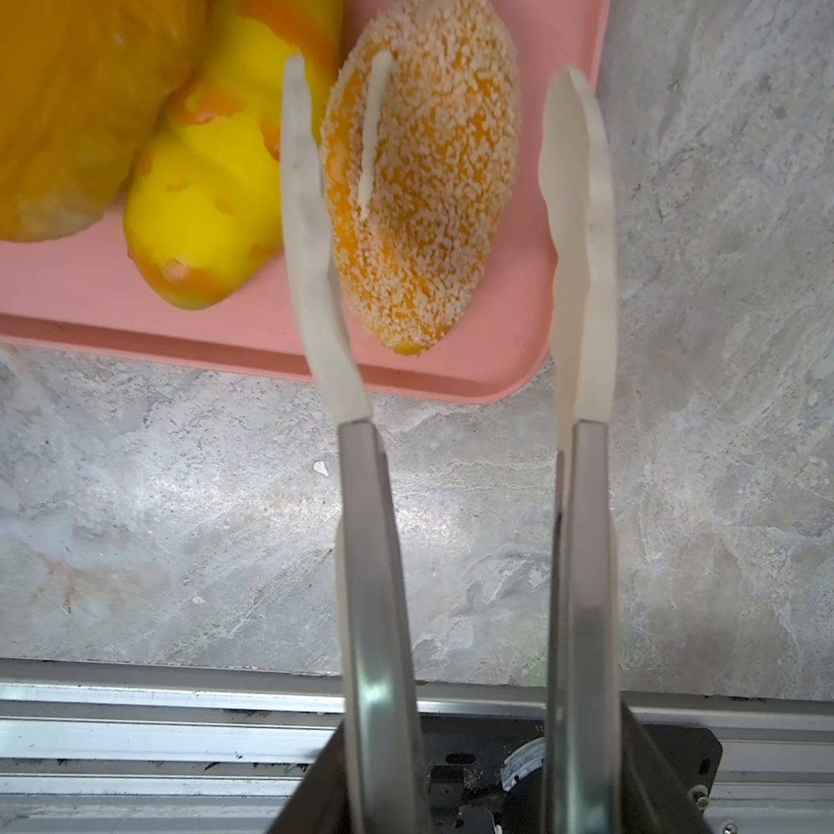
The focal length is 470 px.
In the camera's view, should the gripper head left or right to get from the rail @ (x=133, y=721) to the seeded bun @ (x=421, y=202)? right
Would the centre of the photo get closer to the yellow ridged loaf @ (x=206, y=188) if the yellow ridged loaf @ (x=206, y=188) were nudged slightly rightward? yes
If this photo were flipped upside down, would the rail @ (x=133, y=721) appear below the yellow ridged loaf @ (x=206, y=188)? no
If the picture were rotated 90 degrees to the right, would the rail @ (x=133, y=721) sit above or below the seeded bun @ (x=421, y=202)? above
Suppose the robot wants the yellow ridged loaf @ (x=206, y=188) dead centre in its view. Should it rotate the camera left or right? left
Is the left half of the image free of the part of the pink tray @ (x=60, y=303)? no
